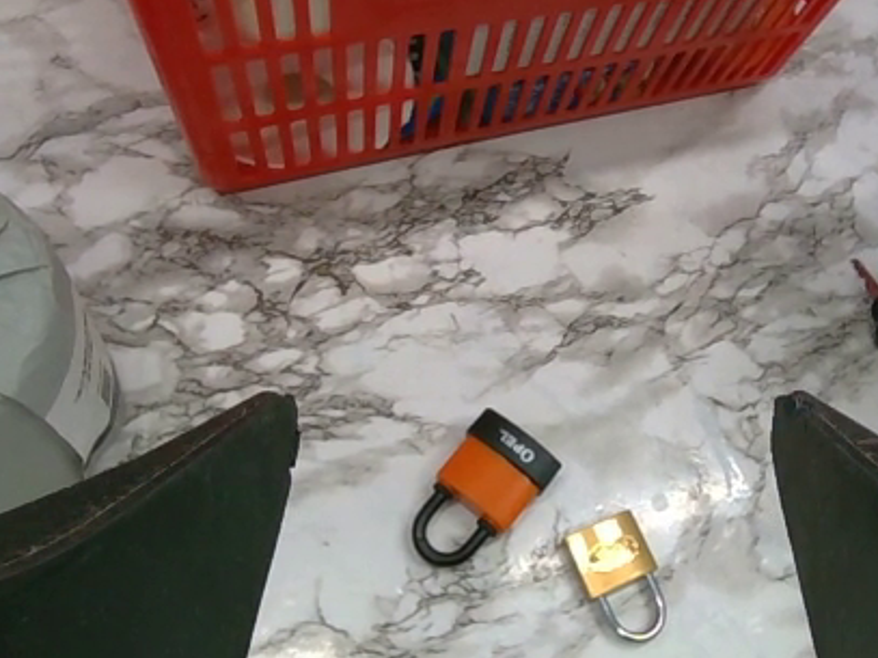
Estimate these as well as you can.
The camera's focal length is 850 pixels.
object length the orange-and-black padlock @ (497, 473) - 7 cm
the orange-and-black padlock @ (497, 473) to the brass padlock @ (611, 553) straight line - 7 cm
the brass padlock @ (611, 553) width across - 4 cm
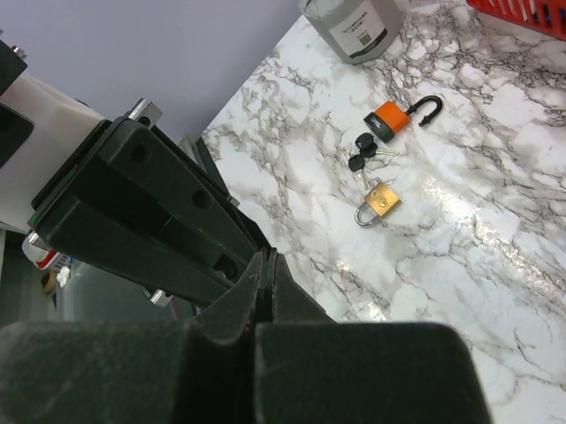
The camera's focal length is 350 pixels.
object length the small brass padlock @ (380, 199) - 6 cm
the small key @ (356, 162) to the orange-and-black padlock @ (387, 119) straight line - 7 cm
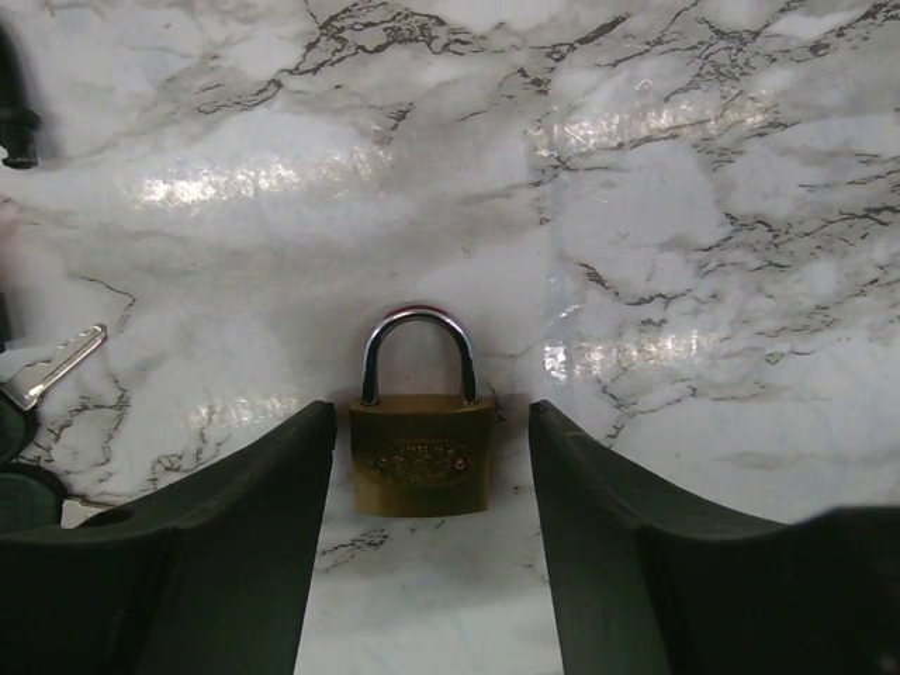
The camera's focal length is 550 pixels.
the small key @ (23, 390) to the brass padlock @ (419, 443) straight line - 11 cm
